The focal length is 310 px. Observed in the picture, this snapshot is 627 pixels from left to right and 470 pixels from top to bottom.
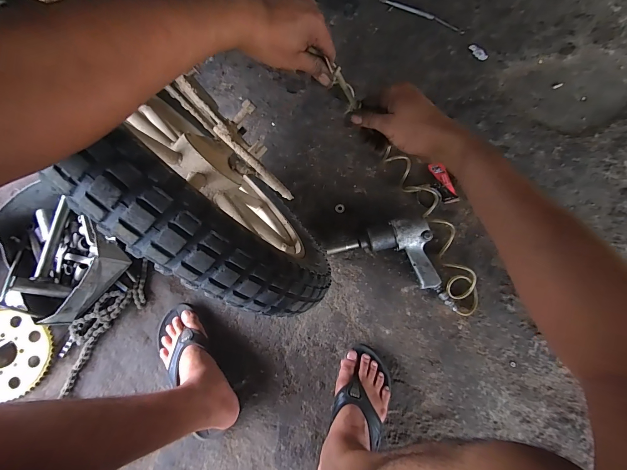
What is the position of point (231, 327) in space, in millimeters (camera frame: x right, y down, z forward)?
(-193, 218, 719)

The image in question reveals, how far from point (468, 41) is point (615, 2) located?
2.079ft

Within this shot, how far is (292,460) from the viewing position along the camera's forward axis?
629mm

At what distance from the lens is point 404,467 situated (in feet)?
0.94

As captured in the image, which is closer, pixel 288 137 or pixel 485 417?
pixel 485 417

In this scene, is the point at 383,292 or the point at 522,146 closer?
the point at 383,292

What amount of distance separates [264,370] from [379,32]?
3.751 ft

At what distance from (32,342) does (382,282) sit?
83.0 centimetres

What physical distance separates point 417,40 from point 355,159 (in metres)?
0.55

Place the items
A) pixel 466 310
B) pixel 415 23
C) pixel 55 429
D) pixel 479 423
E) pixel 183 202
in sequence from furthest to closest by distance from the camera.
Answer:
pixel 415 23 > pixel 466 310 > pixel 479 423 > pixel 55 429 > pixel 183 202

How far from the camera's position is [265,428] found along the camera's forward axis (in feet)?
2.13

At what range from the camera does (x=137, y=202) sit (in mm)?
249

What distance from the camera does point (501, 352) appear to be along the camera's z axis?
679 mm

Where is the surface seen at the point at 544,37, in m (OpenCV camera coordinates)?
(0.806, -0.690, 1.067)

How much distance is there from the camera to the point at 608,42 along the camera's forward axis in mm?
1063

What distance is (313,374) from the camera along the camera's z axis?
0.68m

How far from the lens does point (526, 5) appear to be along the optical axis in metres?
1.13

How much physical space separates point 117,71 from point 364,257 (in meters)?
0.63

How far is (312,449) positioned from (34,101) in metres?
0.71

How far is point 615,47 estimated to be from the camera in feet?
3.45

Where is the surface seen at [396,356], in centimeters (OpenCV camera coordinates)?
(18.6, 27.0, 68.2)

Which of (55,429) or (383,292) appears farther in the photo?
(383,292)

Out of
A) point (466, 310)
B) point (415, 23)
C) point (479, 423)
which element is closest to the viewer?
point (479, 423)
